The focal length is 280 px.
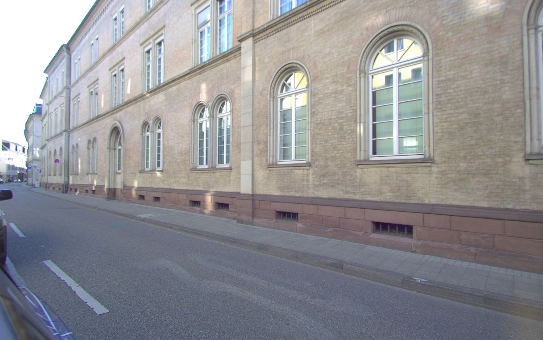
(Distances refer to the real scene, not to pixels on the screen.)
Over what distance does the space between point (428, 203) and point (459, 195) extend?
1.76ft

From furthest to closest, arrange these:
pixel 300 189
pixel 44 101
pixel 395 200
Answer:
pixel 44 101 > pixel 300 189 > pixel 395 200

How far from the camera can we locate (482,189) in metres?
4.86

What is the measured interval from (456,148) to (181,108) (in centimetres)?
1070

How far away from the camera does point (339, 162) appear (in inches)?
268

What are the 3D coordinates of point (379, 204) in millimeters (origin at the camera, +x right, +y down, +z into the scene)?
(2426, 749, 6069)

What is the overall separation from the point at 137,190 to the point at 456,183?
14991 mm

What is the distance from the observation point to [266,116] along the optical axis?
28.0ft

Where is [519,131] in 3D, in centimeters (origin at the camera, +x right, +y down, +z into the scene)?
(409, -60, 457)

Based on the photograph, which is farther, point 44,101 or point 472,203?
point 44,101

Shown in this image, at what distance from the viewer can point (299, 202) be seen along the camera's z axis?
747 cm

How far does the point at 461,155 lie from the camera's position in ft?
16.7

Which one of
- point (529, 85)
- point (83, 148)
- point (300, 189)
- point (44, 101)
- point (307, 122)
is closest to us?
point (529, 85)

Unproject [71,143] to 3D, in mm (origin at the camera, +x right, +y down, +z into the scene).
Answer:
(-18649, -2350, 26936)

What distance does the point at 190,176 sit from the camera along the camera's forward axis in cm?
1204

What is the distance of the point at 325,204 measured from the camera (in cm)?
695

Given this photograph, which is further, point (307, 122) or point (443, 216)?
point (307, 122)

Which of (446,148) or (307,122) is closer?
(446,148)

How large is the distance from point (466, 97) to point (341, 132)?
8.30 feet

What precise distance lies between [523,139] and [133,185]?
660 inches

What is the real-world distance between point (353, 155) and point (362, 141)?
379mm

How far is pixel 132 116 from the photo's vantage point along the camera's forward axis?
16646 millimetres

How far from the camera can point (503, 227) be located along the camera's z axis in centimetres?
459
